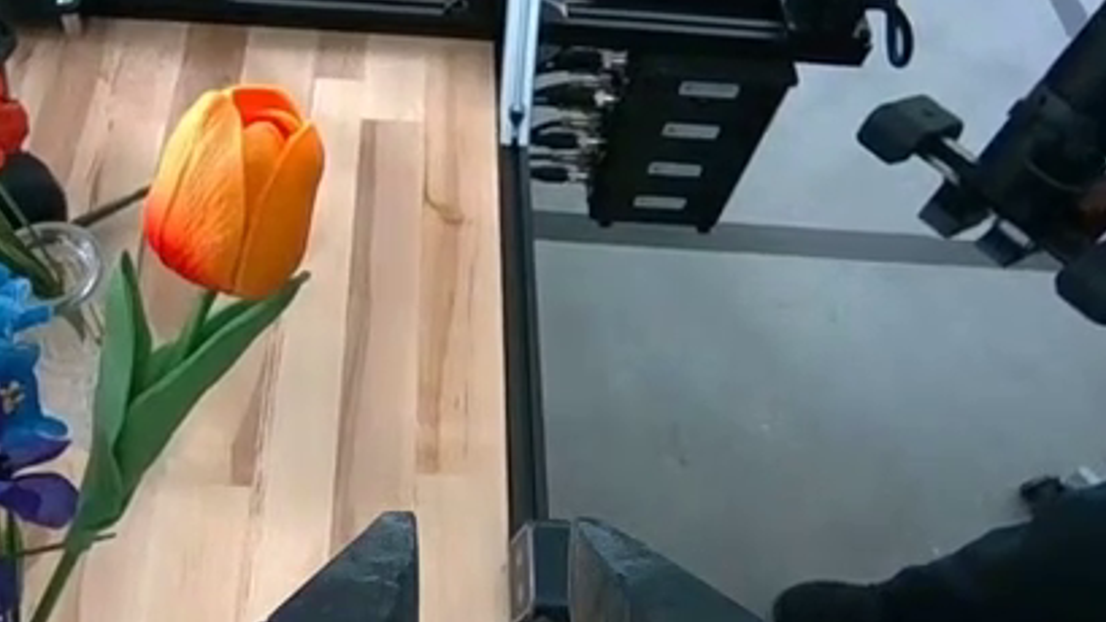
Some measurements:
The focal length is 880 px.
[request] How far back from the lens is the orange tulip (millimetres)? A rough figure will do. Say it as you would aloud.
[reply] One hundred seventy-two millimetres
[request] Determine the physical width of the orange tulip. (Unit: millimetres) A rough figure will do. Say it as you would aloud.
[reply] Thirty-two millimetres
